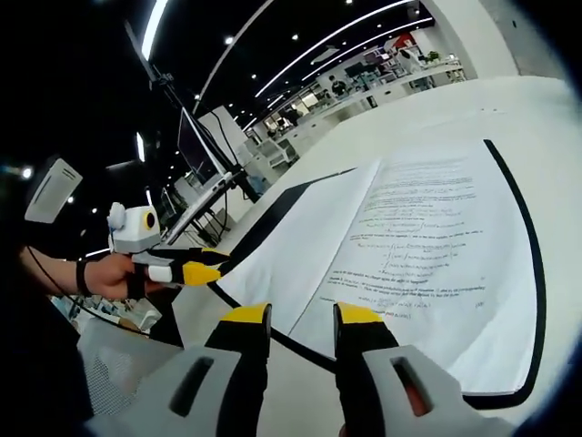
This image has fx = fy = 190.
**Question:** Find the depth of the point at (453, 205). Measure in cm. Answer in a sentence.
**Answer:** The point at (453, 205) sits 13.8 centimetres from the camera.

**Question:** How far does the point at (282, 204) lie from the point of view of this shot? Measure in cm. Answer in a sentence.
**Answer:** From the lens, the point at (282, 204) is about 44.7 centimetres away.

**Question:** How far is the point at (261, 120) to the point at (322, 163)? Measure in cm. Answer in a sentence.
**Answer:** The distance of the point at (261, 120) from the point at (322, 163) is about 538.5 centimetres.

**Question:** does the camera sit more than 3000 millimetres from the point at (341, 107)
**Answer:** nope

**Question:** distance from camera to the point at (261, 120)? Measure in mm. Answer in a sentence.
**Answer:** The depth of the point at (261, 120) is 4967 millimetres.

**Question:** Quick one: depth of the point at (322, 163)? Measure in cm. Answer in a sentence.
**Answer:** The point at (322, 163) lies at roughly 52.0 centimetres from the camera.

